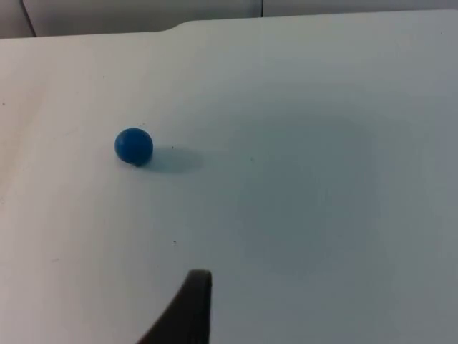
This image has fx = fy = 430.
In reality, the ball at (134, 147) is 43 millimetres wide.
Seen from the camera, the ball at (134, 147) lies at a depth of 490 millimetres.
